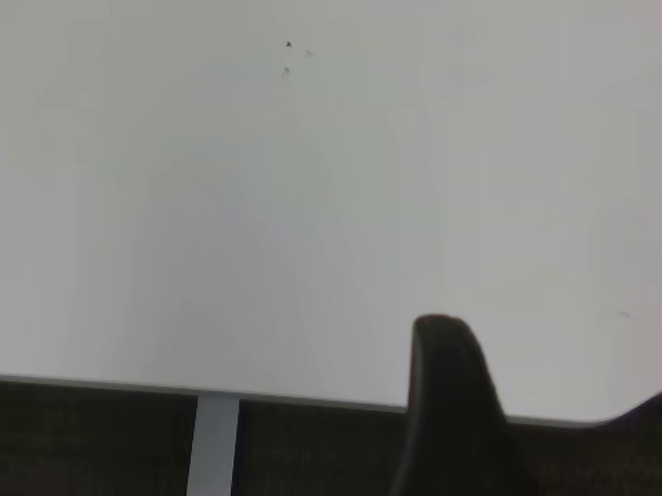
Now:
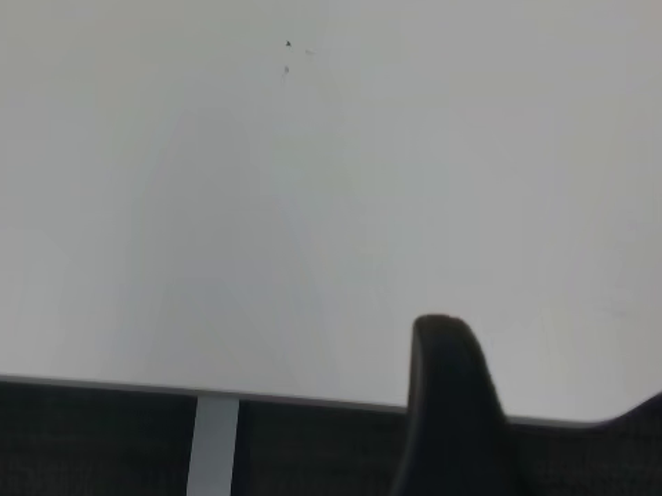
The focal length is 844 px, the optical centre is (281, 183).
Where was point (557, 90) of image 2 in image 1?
[557, 91]
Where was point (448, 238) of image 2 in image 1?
[447, 238]
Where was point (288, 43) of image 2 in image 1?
[287, 43]
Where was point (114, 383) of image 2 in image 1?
[113, 383]
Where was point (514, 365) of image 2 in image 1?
[514, 365]
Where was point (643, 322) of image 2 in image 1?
[642, 323]
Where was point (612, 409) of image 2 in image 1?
[612, 410]
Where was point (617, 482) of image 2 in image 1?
[617, 483]
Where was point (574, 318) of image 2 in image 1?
[573, 318]
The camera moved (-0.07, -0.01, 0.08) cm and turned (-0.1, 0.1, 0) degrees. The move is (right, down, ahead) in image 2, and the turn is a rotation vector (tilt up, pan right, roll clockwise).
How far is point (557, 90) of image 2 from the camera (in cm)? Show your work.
In image 1: (557, 91)
Lens distortion: small
Without the rotation = (557, 91) rotated by (0.1, -0.1, 0) degrees = (555, 90)
Parallax in x = 555 - 557 = -2 px, too small to triangulate
Estimated depth ≈ 53.8 cm
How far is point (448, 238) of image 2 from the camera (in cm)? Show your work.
In image 1: (447, 238)
Lens distortion: small
Without the rotation = (447, 238) rotated by (0.1, -0.1, 0) degrees = (445, 237)
Parallax in x = 445 - 448 = -3 px, too small to triangulate
Estimated depth ≈ 49.2 cm
